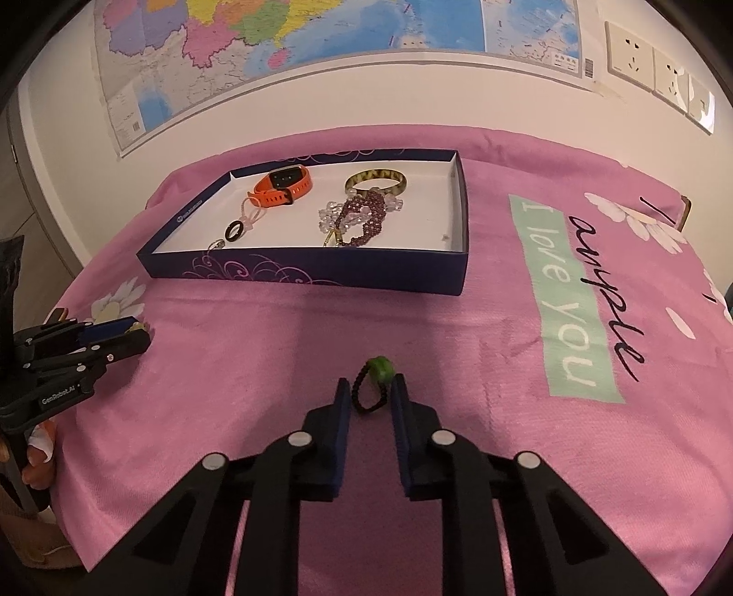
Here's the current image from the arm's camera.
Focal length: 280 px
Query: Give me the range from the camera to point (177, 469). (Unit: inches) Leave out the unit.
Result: 4.2
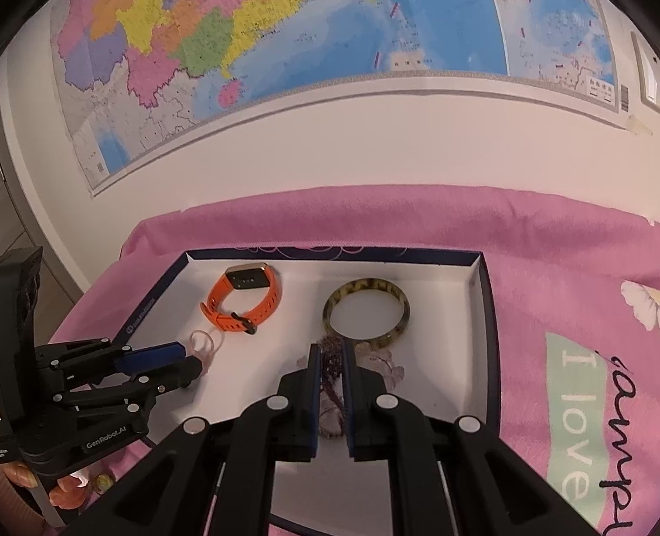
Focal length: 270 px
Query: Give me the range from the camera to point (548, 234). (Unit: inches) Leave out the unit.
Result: 7.8
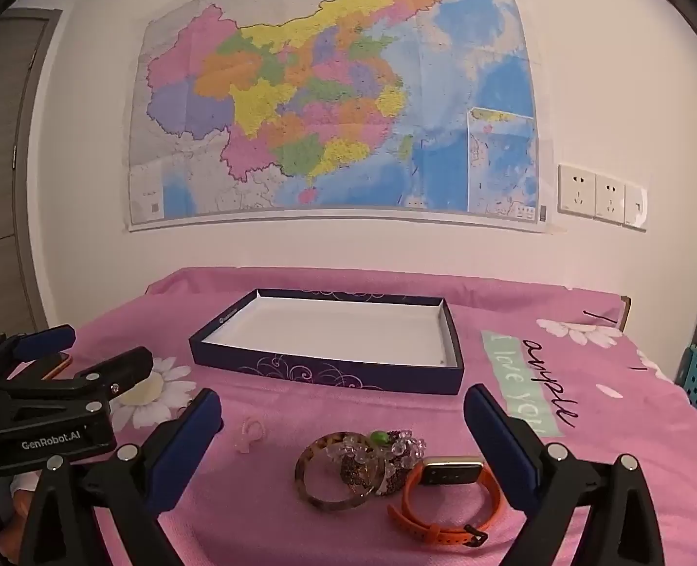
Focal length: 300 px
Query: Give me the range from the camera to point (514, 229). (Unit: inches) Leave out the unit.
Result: 18.2
